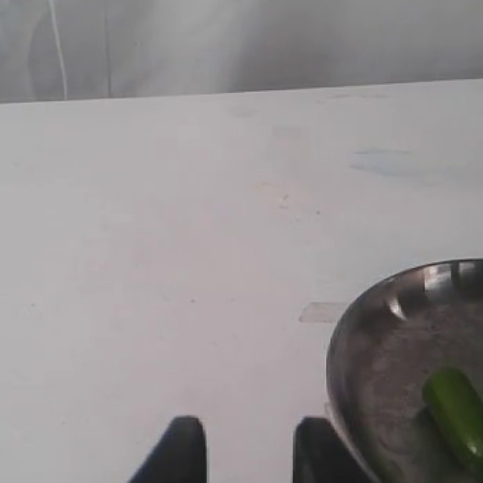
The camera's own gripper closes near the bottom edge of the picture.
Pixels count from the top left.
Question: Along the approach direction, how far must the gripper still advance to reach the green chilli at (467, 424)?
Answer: 172 mm.

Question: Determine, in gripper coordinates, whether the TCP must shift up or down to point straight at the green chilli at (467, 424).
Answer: Down.

